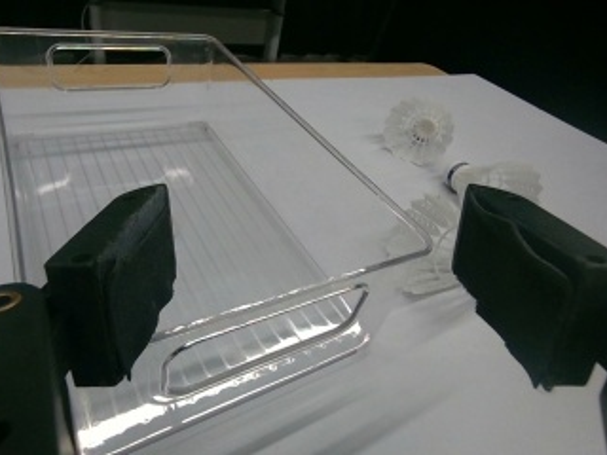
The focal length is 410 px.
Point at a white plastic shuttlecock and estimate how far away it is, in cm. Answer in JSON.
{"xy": [418, 127], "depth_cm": 40.0}
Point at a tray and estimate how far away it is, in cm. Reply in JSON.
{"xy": [131, 109], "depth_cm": 37.5}
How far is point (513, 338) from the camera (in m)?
0.08
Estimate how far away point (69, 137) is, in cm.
32.2
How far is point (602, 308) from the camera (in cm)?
7.0
